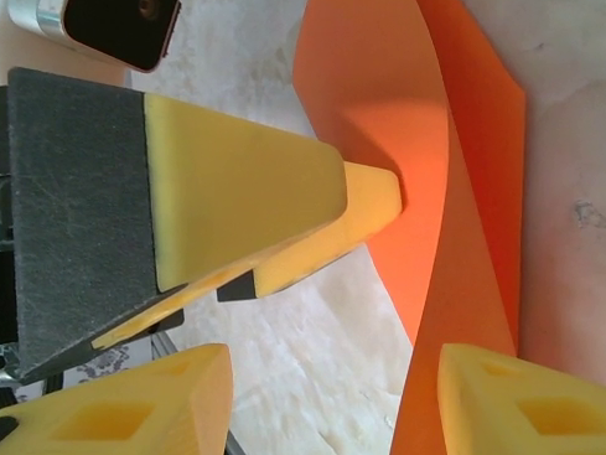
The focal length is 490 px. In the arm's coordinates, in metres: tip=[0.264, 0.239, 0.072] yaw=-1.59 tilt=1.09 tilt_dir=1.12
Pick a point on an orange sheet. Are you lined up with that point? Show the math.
Orange sheet: pixel (486, 99)
Going straight down, the gripper lands at: (547, 309)
Error right in the image: about -0.017 m
Error up in the image: about 0.055 m
Image right, in the arm's axes = (cos(yaw), sin(yaw)) = (cos(-1.59), sin(-1.59)) = (-0.019, -1.000)
Image up, in the arm's axes = (-sin(yaw), cos(yaw)) = (1.000, -0.019)
Move = error right * image right + error up * image up = -0.017 * (-0.019, -1.000) + 0.055 * (1.000, -0.019) = (0.055, 0.016) m
New position = tip + move = (0.264, 0.239) + (0.055, 0.016) = (0.319, 0.255) m
Length of the move = sqrt(0.055^2 + 0.016^2) = 0.057 m
Lined up (within 0.02 m)? 0.057 >= 0.02, so no
